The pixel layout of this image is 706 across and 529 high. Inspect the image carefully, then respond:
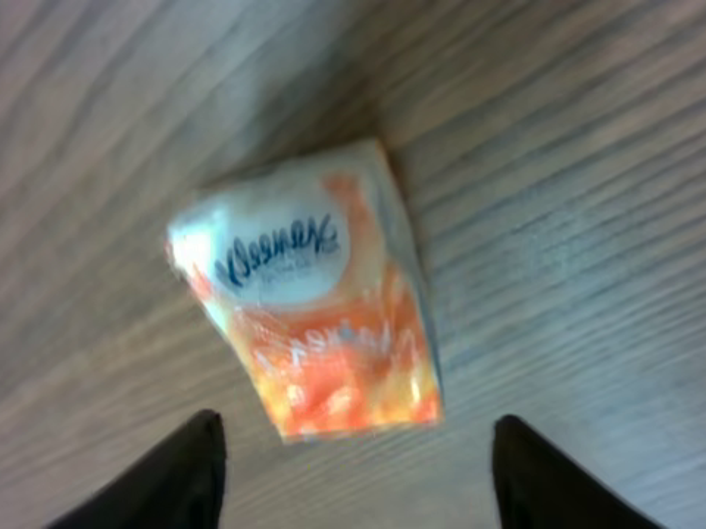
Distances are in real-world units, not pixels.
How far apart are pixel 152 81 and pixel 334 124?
4.5cm

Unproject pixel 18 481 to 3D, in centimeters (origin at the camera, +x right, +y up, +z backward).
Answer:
(-14.0, -9.1, -20.4)

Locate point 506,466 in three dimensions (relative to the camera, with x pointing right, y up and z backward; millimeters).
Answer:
(28, -37, -85)

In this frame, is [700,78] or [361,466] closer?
[700,78]

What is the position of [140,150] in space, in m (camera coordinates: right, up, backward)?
(-0.055, 0.029, -0.125)

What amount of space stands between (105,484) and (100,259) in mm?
114

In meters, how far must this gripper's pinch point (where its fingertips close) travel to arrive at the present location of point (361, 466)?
0.101

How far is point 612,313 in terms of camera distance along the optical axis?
14.1 cm

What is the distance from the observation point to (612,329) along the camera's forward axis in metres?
0.144

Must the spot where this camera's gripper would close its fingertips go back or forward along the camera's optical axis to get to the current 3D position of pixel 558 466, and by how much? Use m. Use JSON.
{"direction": "back", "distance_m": 0.026}

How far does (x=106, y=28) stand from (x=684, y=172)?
0.144 meters

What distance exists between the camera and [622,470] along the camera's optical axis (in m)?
0.179

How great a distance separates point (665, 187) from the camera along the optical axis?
0.393 ft

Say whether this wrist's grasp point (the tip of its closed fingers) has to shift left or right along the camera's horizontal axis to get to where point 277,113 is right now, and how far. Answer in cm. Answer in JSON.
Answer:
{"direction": "left", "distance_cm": 2.2}

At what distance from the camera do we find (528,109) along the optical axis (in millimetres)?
113

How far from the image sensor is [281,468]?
189 millimetres

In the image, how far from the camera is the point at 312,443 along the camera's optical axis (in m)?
0.181

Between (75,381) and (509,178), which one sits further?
(75,381)

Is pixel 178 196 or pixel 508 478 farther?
pixel 178 196

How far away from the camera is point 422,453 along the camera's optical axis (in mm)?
180

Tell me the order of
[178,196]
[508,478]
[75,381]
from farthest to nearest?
1. [75,381]
2. [178,196]
3. [508,478]

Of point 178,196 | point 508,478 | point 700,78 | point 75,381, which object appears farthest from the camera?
point 75,381

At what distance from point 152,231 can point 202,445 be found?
2.97 inches

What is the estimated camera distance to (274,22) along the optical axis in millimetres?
107

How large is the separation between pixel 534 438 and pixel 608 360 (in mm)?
90

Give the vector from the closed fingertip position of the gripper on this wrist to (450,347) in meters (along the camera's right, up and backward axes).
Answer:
(0.028, 0.008, -0.057)

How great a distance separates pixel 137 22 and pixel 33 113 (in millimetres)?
38
